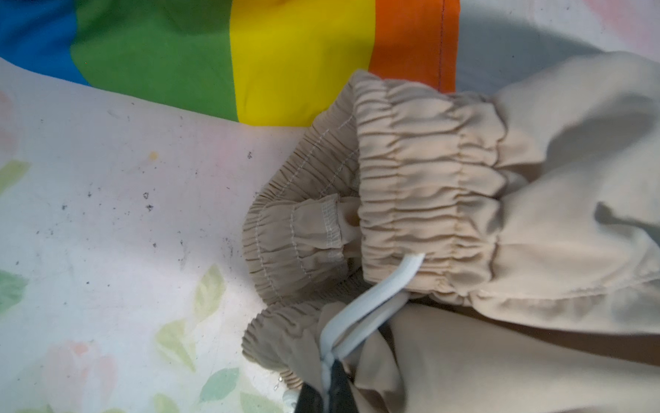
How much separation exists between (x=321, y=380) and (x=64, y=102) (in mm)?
176

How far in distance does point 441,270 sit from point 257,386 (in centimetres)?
13.2

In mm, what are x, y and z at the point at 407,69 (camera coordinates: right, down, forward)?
(41, -67, 139)

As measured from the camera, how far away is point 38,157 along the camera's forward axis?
0.127 m

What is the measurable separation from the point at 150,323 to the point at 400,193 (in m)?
0.151

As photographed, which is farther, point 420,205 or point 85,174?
point 85,174

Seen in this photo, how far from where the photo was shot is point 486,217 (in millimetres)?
81

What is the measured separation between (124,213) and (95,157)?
3.0cm

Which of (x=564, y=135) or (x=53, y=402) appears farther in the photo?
(x=53, y=402)

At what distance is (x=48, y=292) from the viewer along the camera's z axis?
127 mm

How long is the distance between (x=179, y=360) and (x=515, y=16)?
11.32 inches

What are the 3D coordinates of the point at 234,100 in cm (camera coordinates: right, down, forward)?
(-4.9, -5.0, 12.9)

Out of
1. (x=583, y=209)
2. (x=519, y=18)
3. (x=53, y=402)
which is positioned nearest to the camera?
(x=583, y=209)

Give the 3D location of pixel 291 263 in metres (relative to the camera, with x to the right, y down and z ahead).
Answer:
(-0.019, 0.026, 0.118)

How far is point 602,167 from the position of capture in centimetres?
8.1

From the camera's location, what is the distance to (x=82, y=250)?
130 mm

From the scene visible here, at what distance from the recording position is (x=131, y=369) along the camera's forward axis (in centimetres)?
13.4

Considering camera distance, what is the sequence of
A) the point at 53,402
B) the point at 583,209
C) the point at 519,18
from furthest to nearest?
1. the point at 519,18
2. the point at 53,402
3. the point at 583,209

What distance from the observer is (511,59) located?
172mm

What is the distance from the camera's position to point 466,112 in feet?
0.274

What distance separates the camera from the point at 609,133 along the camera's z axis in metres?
0.091

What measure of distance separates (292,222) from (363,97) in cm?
5.8
